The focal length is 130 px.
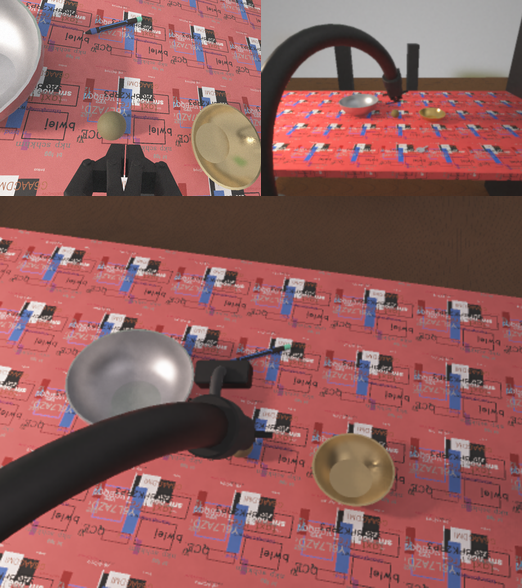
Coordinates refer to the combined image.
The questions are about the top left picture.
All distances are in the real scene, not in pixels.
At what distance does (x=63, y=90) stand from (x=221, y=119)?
0.266m

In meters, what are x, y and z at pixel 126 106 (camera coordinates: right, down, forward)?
(-0.007, 0.014, 0.216)

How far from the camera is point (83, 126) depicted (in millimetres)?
195

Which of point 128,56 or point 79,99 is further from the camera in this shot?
point 128,56

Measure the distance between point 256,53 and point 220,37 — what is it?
0.320ft

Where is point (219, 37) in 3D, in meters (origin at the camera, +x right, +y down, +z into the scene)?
(0.207, -0.141, 0.308)

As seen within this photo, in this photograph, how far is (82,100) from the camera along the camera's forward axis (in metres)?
0.205

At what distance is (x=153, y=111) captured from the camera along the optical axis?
0.223m

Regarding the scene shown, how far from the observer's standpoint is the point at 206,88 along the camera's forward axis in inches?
10.16

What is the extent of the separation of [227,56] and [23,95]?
37.2 cm

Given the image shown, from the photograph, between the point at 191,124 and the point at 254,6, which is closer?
the point at 191,124

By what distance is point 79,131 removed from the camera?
19.2 centimetres

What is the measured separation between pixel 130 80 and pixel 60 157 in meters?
0.153

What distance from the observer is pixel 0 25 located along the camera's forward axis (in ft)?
0.630

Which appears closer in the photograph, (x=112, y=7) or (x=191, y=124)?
(x=191, y=124)

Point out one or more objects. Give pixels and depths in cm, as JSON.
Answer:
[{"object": "bowl", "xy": [226, 146], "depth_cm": 22.6}, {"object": "pen", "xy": [113, 25], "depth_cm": 24.8}, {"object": "ball", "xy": [111, 125], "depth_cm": 16.4}]

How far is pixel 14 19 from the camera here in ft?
0.609

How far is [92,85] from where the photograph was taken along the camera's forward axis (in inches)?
8.48
